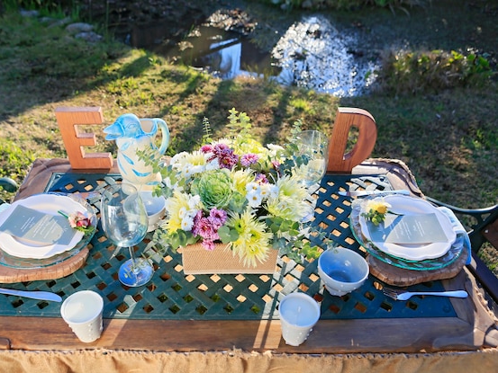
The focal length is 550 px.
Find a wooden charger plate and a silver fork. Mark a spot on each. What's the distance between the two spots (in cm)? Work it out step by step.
Wooden charger plate: at (31, 273), depth ≈ 131.2 cm
Silver fork: at (410, 294), depth ≈ 129.4 cm
Difference in the image plane ≈ 89.6 cm
Depth difference = 131.2 - 129.4 = 1.8 cm
Straight-line distance = √(difference in the image plane² + depth difference²) = √(89.6² + 1.8²) = 89.6 cm
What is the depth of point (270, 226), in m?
1.224
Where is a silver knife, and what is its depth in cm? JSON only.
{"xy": [19, 292], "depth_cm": 128.2}
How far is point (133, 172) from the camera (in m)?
1.504
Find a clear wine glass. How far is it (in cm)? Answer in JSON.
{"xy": [126, 230], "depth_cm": 128.1}
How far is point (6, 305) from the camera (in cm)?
126.6
